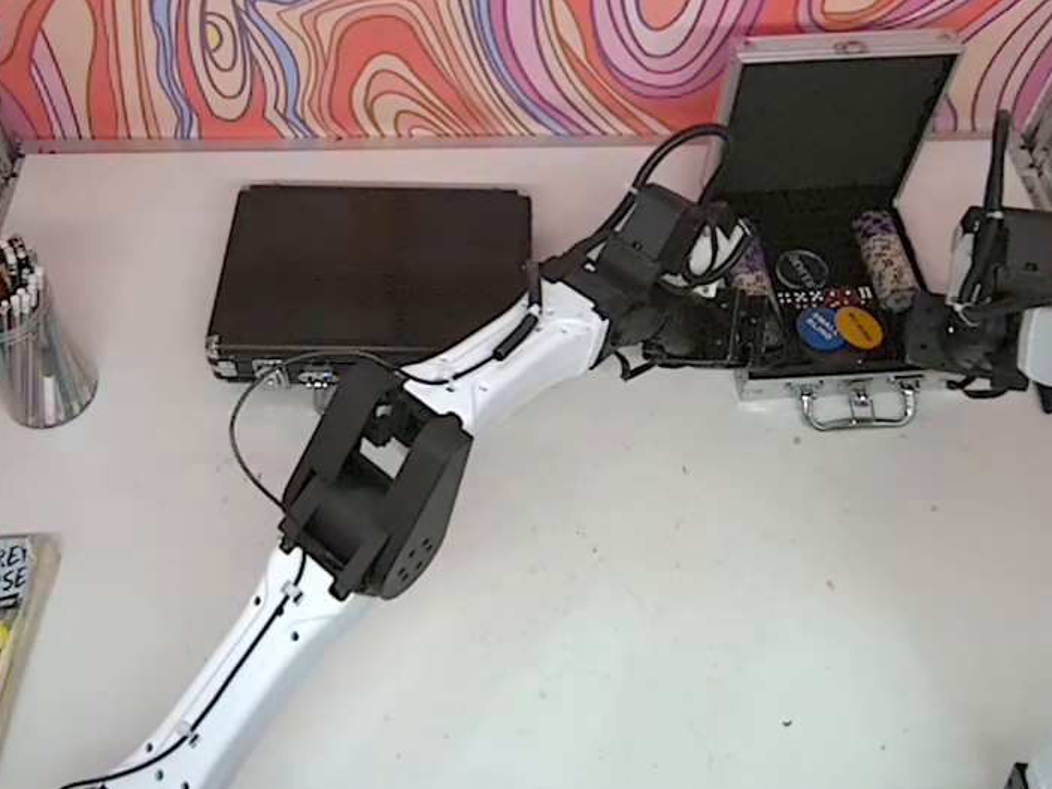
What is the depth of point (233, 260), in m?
1.047
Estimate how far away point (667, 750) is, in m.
0.826
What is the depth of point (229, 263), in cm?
104.1
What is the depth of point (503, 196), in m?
1.104
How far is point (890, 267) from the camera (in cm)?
106.3
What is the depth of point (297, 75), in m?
1.188
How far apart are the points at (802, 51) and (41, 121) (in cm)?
82.4
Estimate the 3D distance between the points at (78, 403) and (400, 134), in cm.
46.8
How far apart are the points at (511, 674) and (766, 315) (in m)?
0.362
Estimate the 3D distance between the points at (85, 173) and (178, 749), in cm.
75.9
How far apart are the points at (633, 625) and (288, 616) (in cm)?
34.1
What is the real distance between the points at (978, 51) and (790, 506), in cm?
54.3
